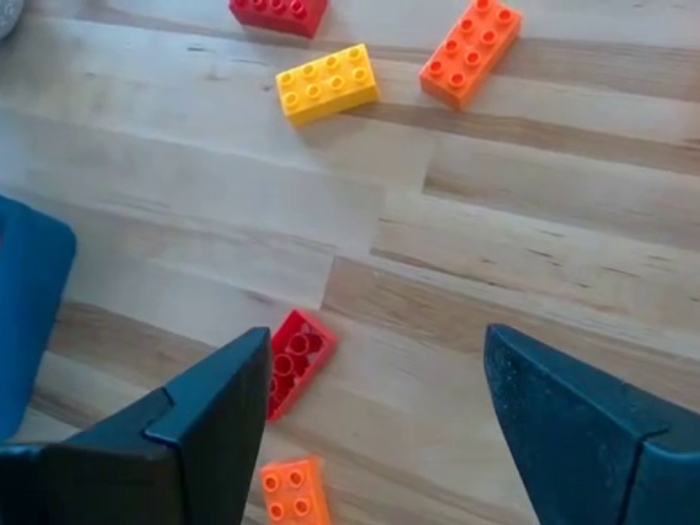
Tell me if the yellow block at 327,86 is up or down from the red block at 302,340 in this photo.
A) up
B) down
A) up
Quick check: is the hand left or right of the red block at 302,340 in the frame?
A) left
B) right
B) right
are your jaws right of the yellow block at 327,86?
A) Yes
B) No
A) Yes
